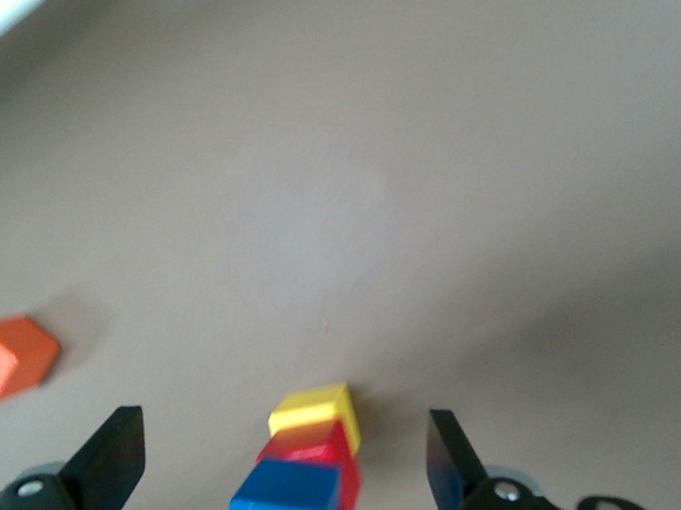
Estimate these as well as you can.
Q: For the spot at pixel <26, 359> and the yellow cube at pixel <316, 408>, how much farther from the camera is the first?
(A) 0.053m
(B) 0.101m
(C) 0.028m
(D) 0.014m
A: A
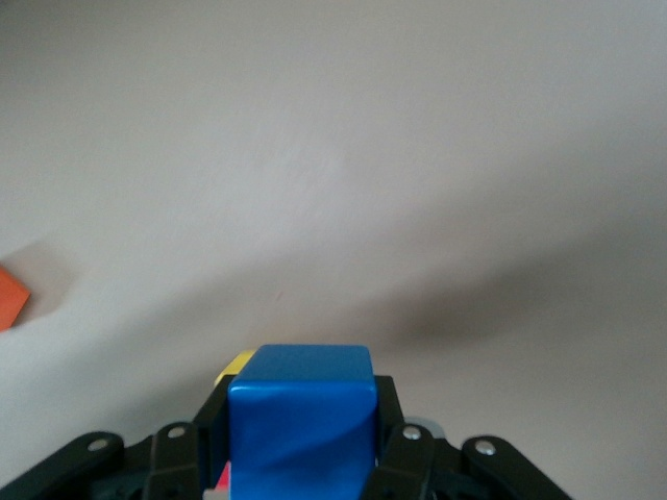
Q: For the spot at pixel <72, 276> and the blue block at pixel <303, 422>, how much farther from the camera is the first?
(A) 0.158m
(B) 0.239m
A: B
